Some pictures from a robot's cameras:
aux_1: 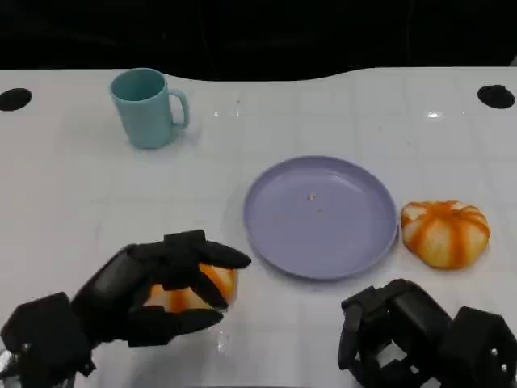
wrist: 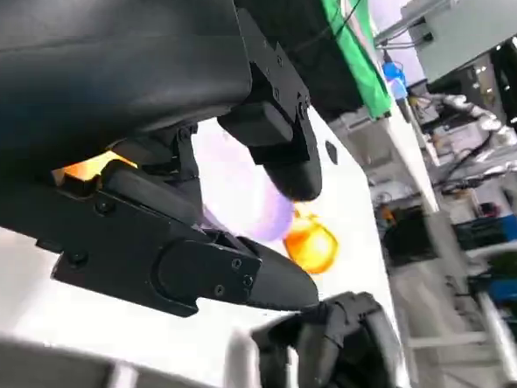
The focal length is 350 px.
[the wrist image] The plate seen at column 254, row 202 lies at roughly 0.41 metres from the camera.
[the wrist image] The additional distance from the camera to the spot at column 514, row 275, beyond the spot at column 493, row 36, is 2.95 metres.
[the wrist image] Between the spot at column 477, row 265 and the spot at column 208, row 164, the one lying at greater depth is the spot at column 477, row 265.
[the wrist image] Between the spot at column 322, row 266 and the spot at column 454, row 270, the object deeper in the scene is the spot at column 454, row 270.
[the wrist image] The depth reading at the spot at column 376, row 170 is 1.34 metres.
